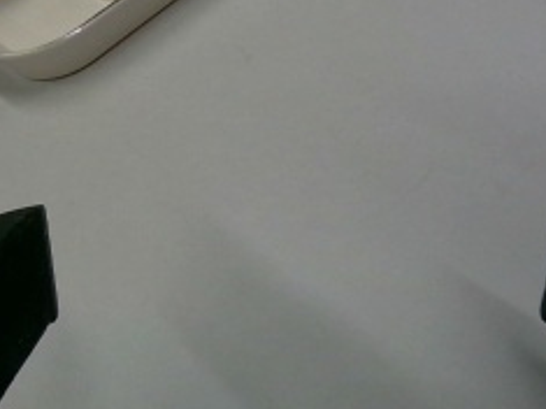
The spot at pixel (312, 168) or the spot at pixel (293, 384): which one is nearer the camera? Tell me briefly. the spot at pixel (293, 384)
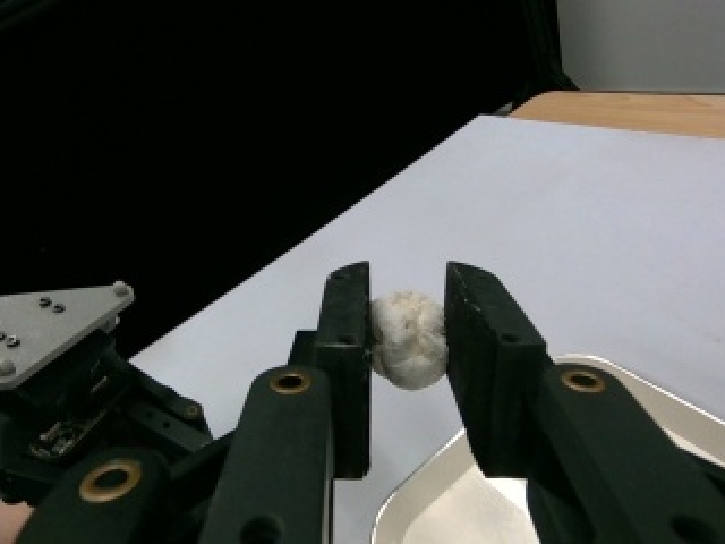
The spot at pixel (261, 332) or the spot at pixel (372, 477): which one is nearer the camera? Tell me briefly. the spot at pixel (372, 477)
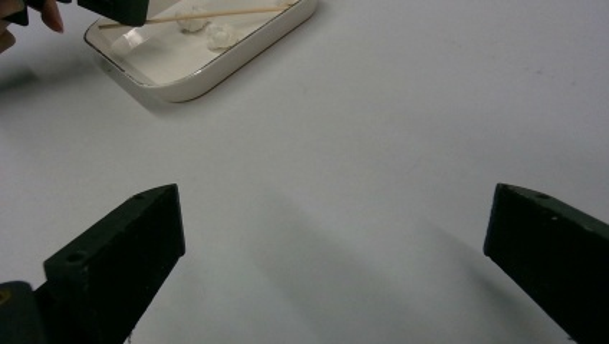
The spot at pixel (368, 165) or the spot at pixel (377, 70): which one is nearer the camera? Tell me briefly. the spot at pixel (368, 165)
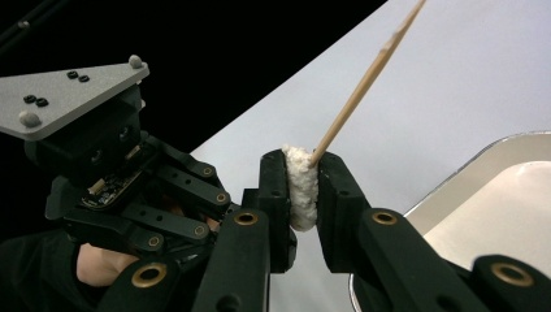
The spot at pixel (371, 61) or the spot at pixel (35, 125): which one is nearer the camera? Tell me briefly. the spot at pixel (35, 125)
